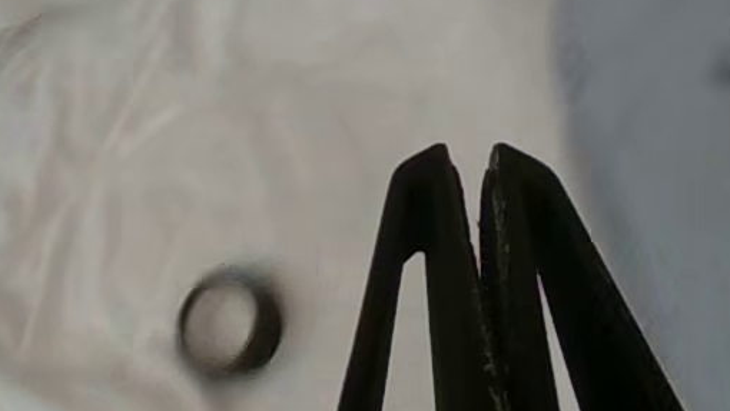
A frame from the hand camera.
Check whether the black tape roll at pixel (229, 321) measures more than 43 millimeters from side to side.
yes

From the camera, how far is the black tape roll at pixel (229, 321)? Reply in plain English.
The black tape roll at pixel (229, 321) is at a depth of 471 millimeters.

